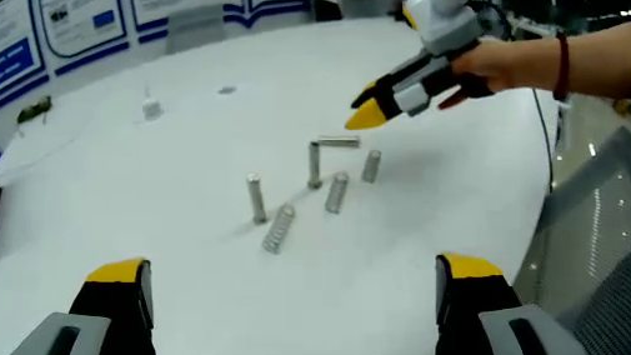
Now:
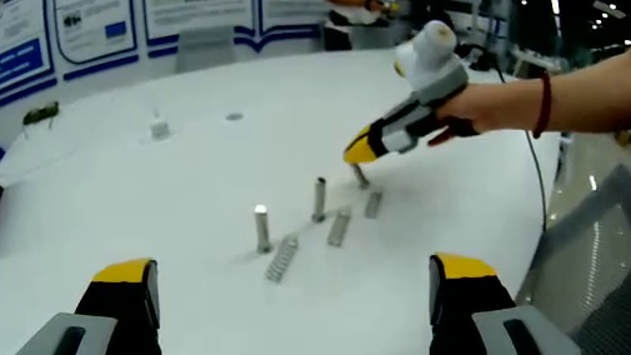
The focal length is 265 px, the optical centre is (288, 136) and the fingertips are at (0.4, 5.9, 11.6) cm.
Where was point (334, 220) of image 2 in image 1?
[330, 186]
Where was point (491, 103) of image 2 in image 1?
[506, 60]
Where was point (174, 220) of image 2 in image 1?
[168, 199]
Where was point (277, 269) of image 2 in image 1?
[274, 239]
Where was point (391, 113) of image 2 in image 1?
[400, 68]
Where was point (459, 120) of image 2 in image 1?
[475, 77]
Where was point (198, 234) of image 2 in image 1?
[192, 210]
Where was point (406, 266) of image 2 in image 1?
[408, 236]
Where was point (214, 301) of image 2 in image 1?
[210, 278]
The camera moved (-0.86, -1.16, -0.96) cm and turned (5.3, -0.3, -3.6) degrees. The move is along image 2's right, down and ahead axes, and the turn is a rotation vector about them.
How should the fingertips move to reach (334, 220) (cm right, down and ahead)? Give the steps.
Same point in image 1: (330, 186)
Lens distortion: small
Without the rotation = (330, 186) rotated by (-5.3, 0.3, 3.6) degrees = (328, 215)
Shift in x = 328 − 334 = -6 px, too small to triangulate
Depth by eye ≈ 30.5 cm
Right of the camera ≈ 5.5 cm
Down from the camera ≈ 10.1 cm
Offset = (right, down, depth) − fingertips = (5.5, 10.1, 30.5) − (0.4, 5.9, 11.6) = (5.1, 4.2, 18.9) cm
Is that point where the fingertips would close? no
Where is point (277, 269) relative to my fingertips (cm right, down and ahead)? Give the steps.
Same point in image 1: (274, 239)
Lens distortion: small
Without the rotation = (274, 239) rotated by (-5.3, 0.3, 3.6) degrees = (267, 267)
Shift in x = 267 − 277 = -10 px
Pixels from centre = 267 − 288 = -21 px
Depth = (focal length × move right − pixels from centre × move ahead) ÷ shift = (265 × (-0.86) − (-21) × (-0.96)) ÷ (-10) = (-227.9 − 20.16) ÷ (-10) = -248.06 ÷ (-10) = 24.8 cm
Right of the camera ≈ -1.1 cm
Down from the camera ≈ 13.6 cm
Offset = (right, down, depth) − fingertips = (-1.1, 13.6, 24.8) − (0.4, 5.9, 11.6) = (-1.5, 7.7, 13.2) cm
Is that point where the fingertips would close? no
